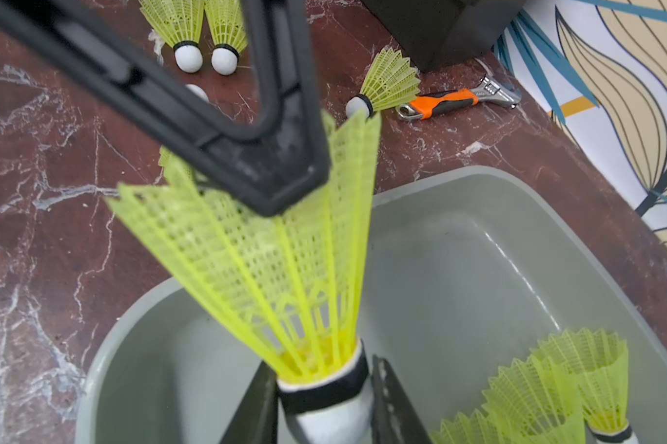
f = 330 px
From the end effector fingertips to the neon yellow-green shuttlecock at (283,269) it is 4 centimeters.
